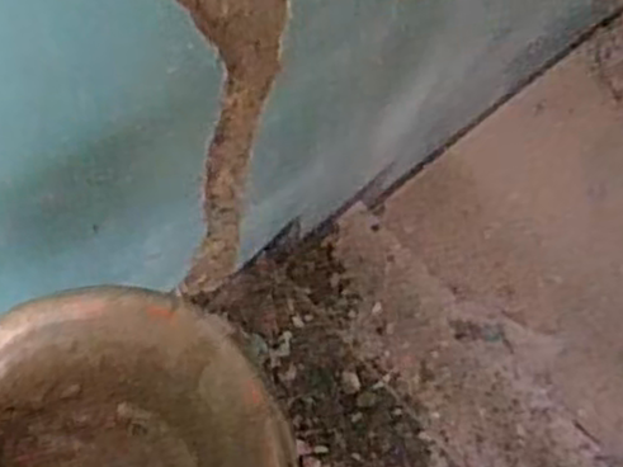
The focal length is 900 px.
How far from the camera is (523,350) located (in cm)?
195.5

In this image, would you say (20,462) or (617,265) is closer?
(20,462)

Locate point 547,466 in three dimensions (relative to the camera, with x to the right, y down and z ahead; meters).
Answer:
(0.440, 0.437, 1.713)

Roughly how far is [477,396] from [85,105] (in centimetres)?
123.2

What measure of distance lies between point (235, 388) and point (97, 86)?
25.0cm

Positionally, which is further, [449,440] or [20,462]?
[449,440]

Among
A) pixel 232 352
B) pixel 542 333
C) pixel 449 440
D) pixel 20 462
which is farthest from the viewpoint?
pixel 542 333

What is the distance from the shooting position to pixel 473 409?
5.711 ft

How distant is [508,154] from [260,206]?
40.06 inches

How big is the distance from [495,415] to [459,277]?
13.48 inches

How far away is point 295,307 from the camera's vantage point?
1.52m

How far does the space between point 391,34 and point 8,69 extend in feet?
2.11

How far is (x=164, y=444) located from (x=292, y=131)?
0.53 m

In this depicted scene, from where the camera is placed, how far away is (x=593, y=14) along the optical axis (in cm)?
206.9

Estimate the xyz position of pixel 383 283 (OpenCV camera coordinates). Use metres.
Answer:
(0.140, 0.100, 1.792)

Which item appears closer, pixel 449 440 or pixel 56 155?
pixel 56 155

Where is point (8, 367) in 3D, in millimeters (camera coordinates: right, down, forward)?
(-207, 91, 597)

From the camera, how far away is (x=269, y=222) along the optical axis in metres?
1.41

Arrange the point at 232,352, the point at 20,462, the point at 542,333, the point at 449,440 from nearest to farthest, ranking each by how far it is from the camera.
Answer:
the point at 232,352 → the point at 20,462 → the point at 449,440 → the point at 542,333

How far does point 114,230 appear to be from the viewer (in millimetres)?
917

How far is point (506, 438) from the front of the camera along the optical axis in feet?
5.67

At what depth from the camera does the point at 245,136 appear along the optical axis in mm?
1021

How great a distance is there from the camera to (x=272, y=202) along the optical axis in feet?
4.35
